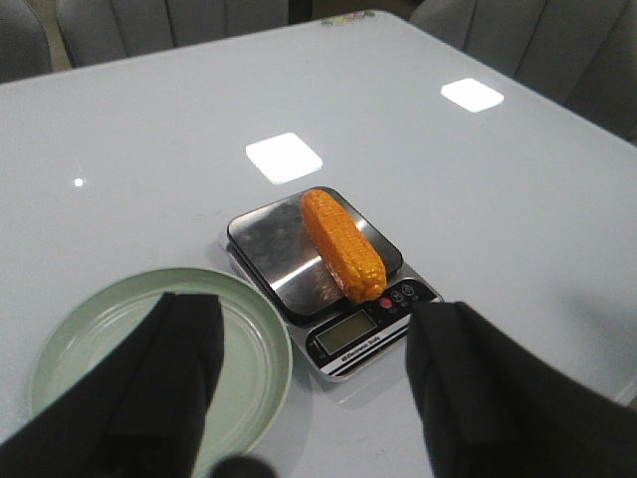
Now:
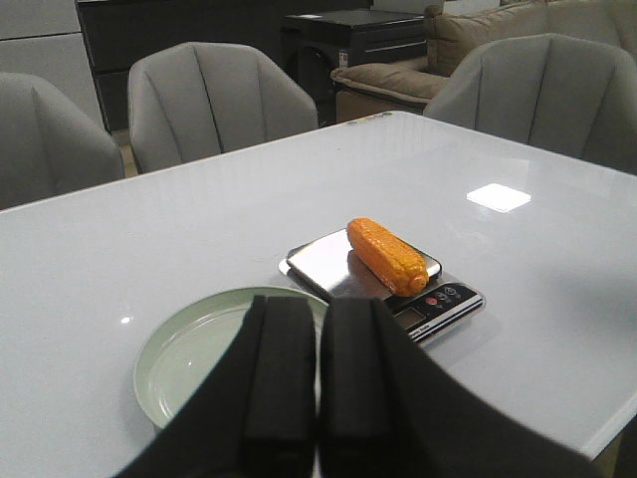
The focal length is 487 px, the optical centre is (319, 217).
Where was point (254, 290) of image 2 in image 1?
[185, 271]
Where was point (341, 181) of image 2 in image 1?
[306, 110]
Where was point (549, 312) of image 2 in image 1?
[510, 318]
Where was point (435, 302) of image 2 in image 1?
[389, 304]
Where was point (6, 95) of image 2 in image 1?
out of view
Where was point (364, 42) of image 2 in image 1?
out of view
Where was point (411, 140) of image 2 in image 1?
[392, 59]
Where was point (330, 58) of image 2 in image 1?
out of view
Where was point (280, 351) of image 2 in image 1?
on the gripper
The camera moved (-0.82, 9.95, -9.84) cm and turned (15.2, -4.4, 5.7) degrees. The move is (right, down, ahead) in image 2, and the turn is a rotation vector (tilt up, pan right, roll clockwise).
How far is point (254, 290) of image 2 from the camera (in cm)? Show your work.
Match in image 1: (185, 271)
Lens distortion: small
With the camera's turn undone = (185, 271) rotated by (-15.2, 4.4, -5.7) degrees = (230, 419)
Parallax in y = 419 - 290 = 129 px
Pixels from centre = 419 - 217 = 202 px
Depth = (focal length * move down - pixels from centre * move ahead) / parallax = (487 * 9.95 - 202 * (-9.84)) / 129 = (4845.65 - (-1987.68)) / 129 = 6833.33 / 129 = 53.0 cm
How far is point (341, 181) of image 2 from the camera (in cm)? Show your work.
Match in image 1: (306, 110)
Lens distortion: small
With the camera's turn undone = (306, 110) rotated by (-15.2, 4.4, -5.7) degrees = (339, 241)
Parallax in y = 241 - 181 = 60 px
Pixels from centre = 241 - 217 = 24 px
Depth = (focal length * move down - pixels from centre * move ahead) / parallax = (487 * 9.95 - 24 * (-9.84)) / 60 = (4845.65 - (-236.16)) / 60 = 5081.81 / 60 = 84.7 cm
